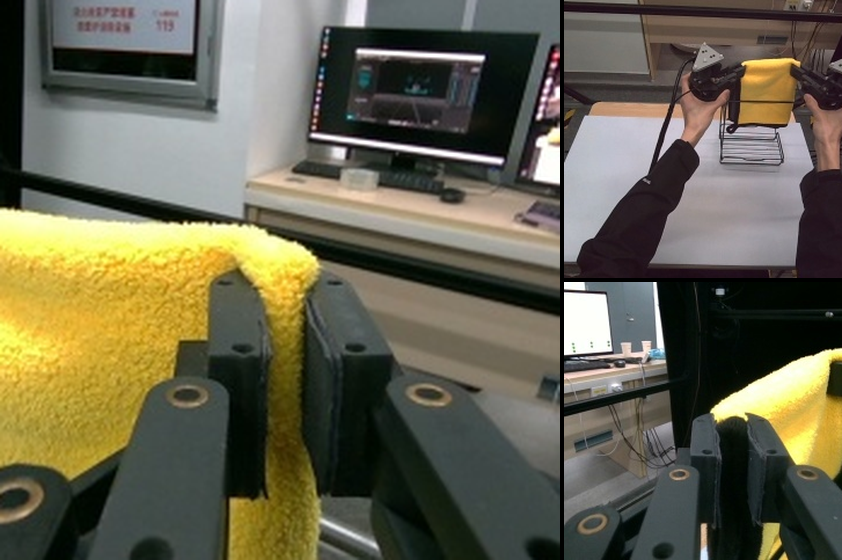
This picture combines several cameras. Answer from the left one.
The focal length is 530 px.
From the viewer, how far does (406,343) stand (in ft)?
4.731

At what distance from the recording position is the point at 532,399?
1.338m

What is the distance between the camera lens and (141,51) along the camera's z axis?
56.96 inches

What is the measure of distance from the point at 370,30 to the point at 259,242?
1727mm

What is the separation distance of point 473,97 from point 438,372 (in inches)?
31.36

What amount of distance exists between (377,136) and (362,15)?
0.502 m

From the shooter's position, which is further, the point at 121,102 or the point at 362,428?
the point at 121,102

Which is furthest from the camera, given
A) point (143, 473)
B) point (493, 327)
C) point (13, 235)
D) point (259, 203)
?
point (259, 203)

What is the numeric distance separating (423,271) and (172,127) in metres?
0.862

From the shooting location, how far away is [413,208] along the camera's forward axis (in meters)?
1.343

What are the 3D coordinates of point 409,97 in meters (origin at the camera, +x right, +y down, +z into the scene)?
(0.389, -0.557, 1.641)

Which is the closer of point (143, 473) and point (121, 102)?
point (143, 473)

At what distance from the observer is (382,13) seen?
1.807 metres

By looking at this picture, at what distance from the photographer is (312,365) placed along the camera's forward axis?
90 mm

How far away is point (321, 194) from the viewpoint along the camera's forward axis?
54.86 inches

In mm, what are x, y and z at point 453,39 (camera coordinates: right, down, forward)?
(491, -691, 1550)

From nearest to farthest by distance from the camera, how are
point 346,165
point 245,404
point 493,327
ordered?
1. point 245,404
2. point 493,327
3. point 346,165

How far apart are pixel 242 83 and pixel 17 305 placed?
52.72 inches

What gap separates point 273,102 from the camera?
1.493 m

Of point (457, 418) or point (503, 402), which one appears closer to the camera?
point (457, 418)

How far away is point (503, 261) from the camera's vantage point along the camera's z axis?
124.1cm

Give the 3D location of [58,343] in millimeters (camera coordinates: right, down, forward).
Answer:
(-57, 17, 131)
